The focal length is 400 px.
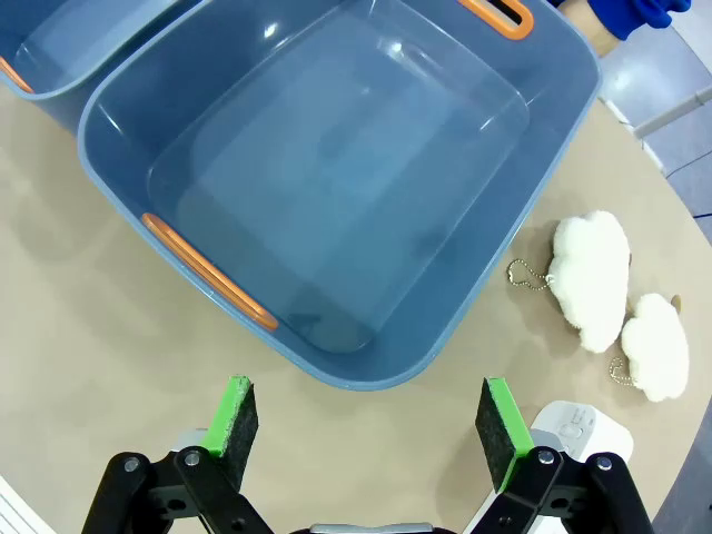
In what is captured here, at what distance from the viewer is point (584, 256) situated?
0.835ft

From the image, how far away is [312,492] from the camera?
233mm

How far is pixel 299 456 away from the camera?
0.24m

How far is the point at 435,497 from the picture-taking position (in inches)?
9.67

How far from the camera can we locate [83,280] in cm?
22.6

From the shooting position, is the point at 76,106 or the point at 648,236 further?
the point at 648,236

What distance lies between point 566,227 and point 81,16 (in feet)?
1.44

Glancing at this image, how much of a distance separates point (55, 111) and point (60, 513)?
27.0cm

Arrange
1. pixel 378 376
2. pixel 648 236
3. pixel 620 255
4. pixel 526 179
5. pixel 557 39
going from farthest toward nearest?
pixel 648 236, pixel 620 255, pixel 557 39, pixel 526 179, pixel 378 376

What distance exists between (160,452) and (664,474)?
44.8 centimetres

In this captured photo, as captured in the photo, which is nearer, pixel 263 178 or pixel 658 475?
pixel 263 178

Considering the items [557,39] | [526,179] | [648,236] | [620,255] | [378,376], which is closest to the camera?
[378,376]

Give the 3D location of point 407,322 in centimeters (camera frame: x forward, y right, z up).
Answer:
(21.6, 2.7, -2.5)

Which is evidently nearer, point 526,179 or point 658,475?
point 526,179

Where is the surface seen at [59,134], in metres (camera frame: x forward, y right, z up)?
(0.233, -0.225, 0.107)

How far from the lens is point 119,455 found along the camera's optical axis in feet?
0.28

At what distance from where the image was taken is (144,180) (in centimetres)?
22.9

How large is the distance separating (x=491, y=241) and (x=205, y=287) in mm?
129

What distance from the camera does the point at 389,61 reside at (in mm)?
275

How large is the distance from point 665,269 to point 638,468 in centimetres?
19.1

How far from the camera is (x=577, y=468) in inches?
3.41

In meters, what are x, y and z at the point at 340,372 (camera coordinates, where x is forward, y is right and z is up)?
(0.172, -0.007, -0.042)

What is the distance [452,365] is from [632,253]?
204 millimetres
